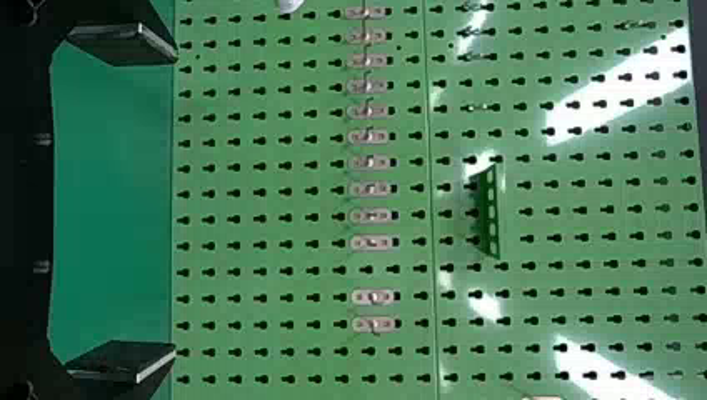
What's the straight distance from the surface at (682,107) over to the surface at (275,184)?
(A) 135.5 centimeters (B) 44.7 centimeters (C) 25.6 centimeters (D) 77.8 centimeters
(D)

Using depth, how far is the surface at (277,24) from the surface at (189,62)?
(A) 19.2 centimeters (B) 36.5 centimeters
(A)

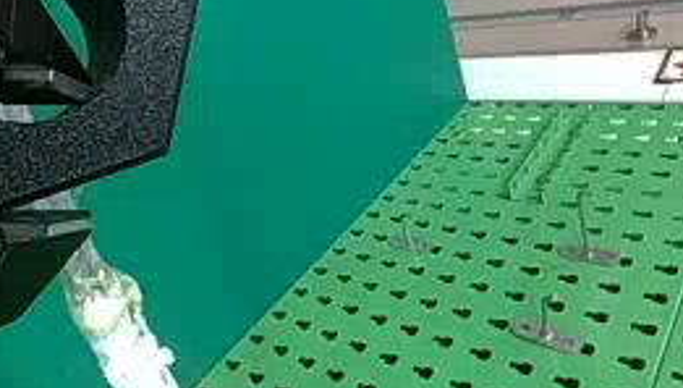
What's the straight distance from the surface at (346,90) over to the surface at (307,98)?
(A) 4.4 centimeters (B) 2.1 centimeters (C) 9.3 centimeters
(C)

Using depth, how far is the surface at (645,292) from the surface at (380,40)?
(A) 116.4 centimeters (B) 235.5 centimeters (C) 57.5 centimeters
(C)

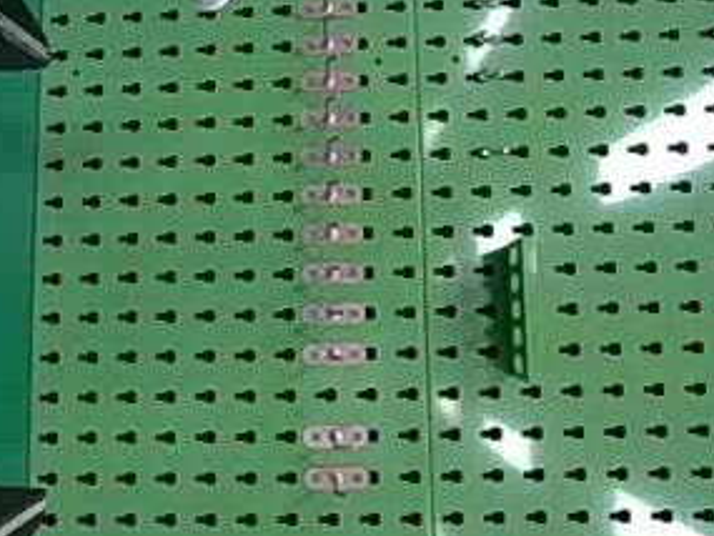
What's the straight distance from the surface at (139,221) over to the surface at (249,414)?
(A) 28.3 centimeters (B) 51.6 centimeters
(A)

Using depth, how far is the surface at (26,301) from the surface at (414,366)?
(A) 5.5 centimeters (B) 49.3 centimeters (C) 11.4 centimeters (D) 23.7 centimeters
(B)

